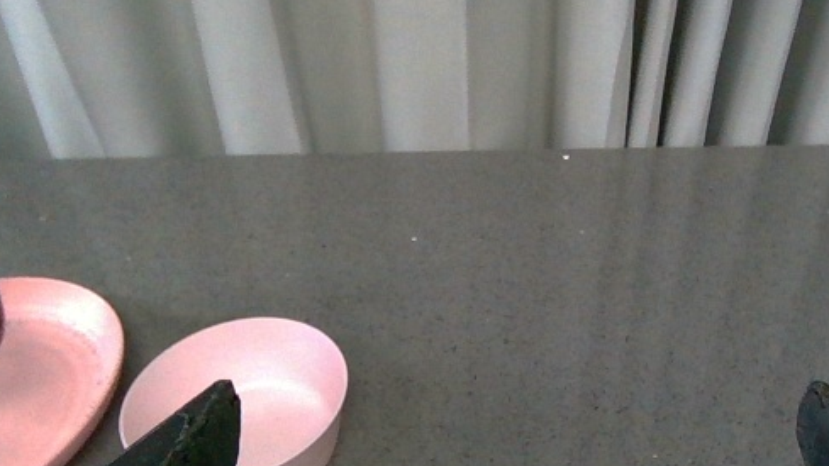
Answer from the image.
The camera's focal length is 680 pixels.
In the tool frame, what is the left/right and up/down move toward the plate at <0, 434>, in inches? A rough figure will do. Left 11 inches, then down 9 inches
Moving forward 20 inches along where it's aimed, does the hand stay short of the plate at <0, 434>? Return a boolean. False
